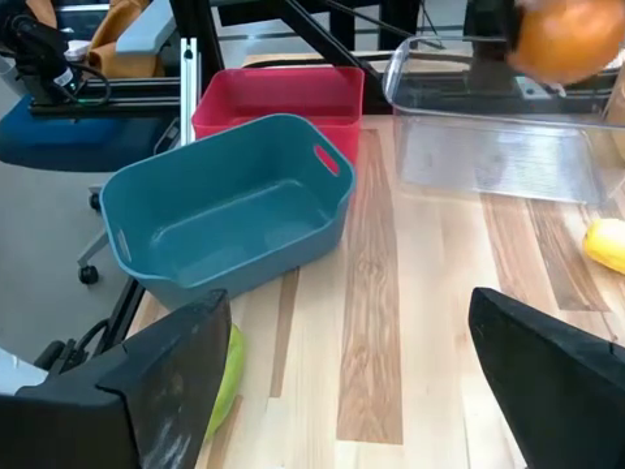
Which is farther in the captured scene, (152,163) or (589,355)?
(152,163)

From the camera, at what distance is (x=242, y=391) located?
0.322 metres

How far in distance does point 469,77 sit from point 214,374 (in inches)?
20.97

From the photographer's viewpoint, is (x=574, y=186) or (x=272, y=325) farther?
(x=574, y=186)

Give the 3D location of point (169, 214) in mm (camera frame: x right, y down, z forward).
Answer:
(-146, -21, 430)

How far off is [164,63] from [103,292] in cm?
83.3

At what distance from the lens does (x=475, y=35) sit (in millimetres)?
486

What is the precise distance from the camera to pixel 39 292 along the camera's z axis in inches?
57.96

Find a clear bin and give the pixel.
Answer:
[526, 124]

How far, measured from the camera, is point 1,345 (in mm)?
1335

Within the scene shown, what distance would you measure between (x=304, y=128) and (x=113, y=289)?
1.274 m

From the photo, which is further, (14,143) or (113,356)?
(14,143)

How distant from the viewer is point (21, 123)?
1138mm

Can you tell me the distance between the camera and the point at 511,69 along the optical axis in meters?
0.506

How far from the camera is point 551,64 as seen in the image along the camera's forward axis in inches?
9.48

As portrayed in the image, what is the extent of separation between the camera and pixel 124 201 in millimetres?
386

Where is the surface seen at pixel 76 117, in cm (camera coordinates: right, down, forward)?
(-34.8, -17.2, 61.6)

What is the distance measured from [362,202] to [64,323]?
4.301ft
